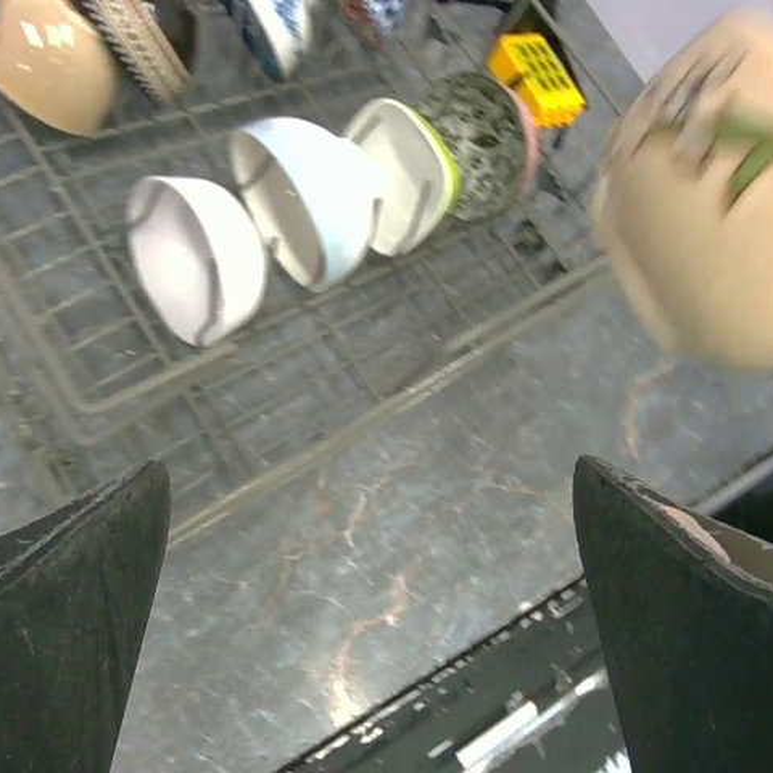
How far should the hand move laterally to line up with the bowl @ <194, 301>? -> About 0.121 m to the left, I think.
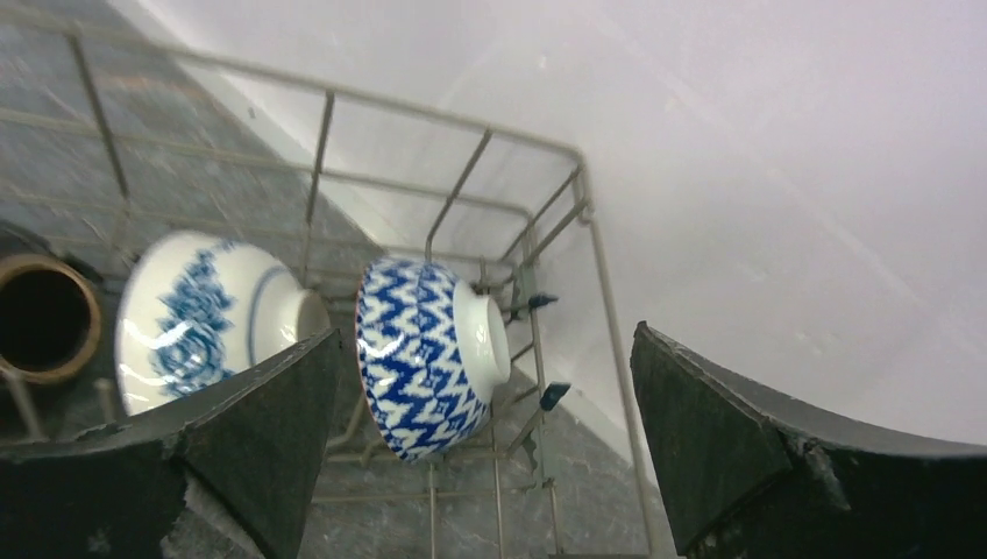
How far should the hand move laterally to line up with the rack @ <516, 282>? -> About 0.019 m to the right, I think.
